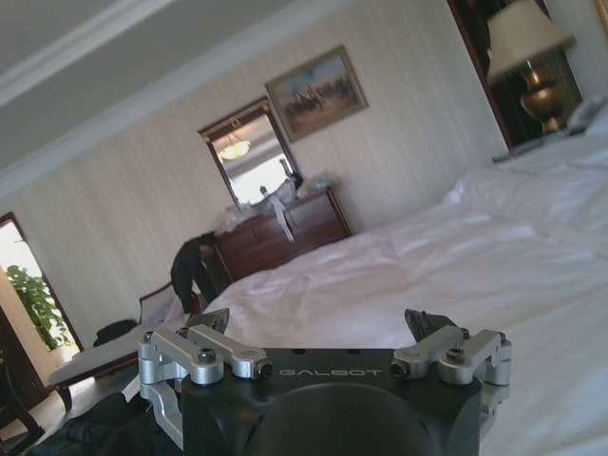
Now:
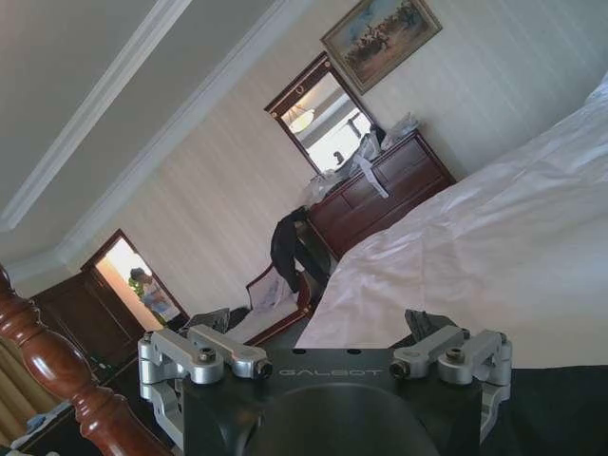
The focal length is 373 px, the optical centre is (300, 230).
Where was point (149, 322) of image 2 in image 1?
[21, 320]
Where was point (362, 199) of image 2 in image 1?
[270, 237]
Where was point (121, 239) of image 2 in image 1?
[9, 223]
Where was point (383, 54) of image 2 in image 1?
[316, 113]
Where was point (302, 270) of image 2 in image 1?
[198, 293]
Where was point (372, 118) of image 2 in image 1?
[295, 166]
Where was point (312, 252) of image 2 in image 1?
[211, 277]
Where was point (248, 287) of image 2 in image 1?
[141, 300]
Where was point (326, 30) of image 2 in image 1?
[270, 78]
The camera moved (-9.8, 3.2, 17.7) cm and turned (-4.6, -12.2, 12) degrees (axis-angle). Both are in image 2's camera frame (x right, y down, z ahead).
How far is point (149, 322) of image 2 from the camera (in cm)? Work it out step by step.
Match in image 1: (21, 320)
Lens distortion: small
With the camera's turn undone = (21, 320) rotated by (4.6, 12.2, -12) degrees = (150, 321)
Parallax in x = 150 - 149 = 1 px, too small to triangulate
Estimated depth ≈ 482.5 cm
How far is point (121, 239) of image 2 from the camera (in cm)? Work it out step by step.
Match in image 1: (9, 223)
Lens distortion: small
With the camera's turn undone = (9, 223) rotated by (4.6, 12.2, -12) degrees = (121, 241)
Parallax in y = 241 - 239 = 2 px, too small to triangulate
Estimated depth ≈ 457.6 cm
